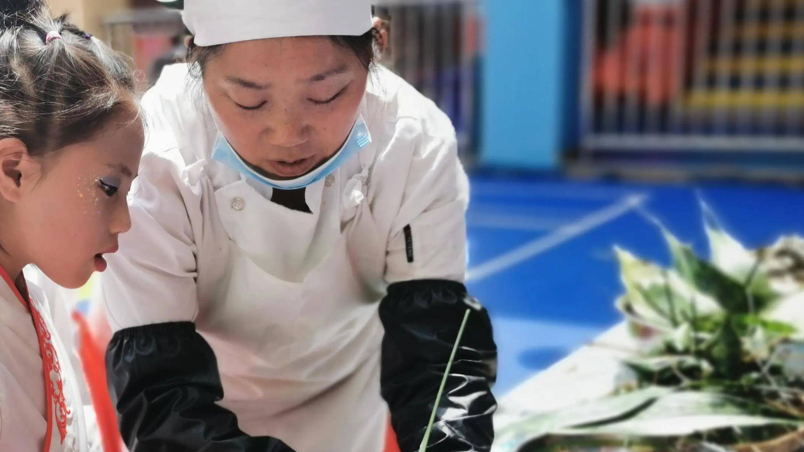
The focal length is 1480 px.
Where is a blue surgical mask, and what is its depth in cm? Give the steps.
Pixel: (301, 180)
Endpoints: (214, 160), (372, 141)
Size in pixels = sqrt((372 - 214)**2 + (160 - 141)**2) = 159 px
Actual size ~ 18.4 cm
Depth = focal length * actual size / size in pixels = 1480 * 18.4 / 159 = 171.3 cm
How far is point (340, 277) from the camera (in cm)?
189.4
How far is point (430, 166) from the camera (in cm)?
178.2
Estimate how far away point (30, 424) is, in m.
1.50
